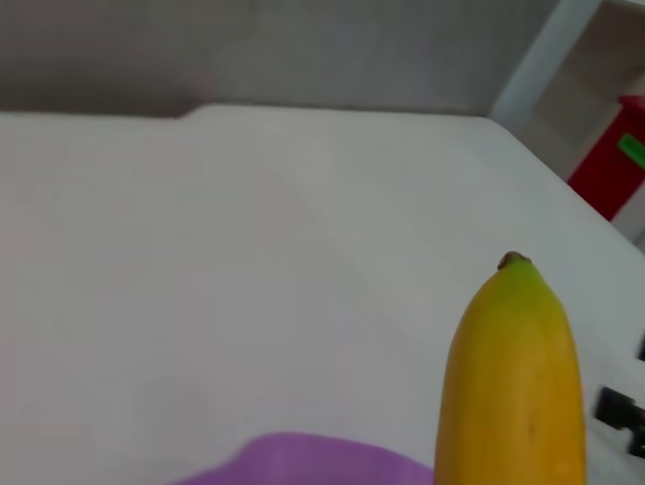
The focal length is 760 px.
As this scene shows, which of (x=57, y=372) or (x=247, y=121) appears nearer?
(x=57, y=372)

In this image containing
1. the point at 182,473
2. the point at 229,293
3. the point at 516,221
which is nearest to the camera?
the point at 182,473

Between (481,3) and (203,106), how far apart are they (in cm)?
27.4

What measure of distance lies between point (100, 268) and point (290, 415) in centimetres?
12.7

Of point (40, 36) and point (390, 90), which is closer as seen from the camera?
point (40, 36)

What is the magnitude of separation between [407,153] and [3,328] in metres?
0.402

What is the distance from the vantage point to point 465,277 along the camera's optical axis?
544 mm

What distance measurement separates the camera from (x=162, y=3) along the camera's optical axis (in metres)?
0.518

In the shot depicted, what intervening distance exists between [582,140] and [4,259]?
1.628 m

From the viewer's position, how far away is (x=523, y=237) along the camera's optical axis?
63.2 cm

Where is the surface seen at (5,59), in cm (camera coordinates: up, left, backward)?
(11.7, 20.1, -48.9)

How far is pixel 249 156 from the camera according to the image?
553mm

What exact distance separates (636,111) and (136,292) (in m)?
1.319

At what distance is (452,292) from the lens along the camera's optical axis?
0.521 metres

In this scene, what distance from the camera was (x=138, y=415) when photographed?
34.0 centimetres

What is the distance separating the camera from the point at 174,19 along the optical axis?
1.743ft

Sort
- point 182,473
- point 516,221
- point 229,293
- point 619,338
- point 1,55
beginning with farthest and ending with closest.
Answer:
point 516,221
point 619,338
point 1,55
point 229,293
point 182,473

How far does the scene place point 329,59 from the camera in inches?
25.00

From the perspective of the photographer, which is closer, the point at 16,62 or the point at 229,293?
the point at 229,293

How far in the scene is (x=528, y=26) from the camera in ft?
2.457

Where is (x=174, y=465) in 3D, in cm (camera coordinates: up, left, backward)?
(-9.6, 6.3, -32.8)

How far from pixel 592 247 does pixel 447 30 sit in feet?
0.764

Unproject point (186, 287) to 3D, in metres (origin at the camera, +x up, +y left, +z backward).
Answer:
(-0.025, 0.075, -0.416)
